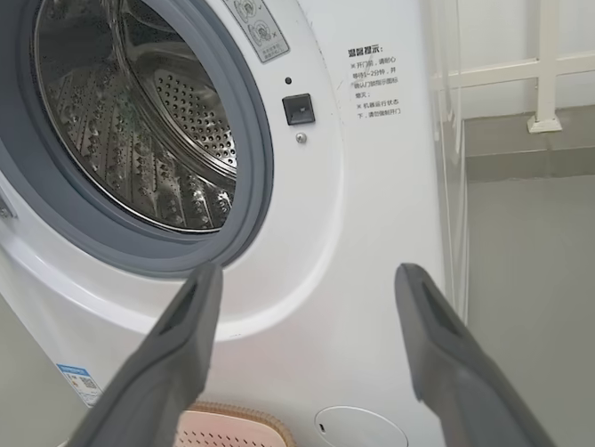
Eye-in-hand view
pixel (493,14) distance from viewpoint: 91cm
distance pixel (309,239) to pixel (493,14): 82cm
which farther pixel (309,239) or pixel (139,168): pixel (139,168)
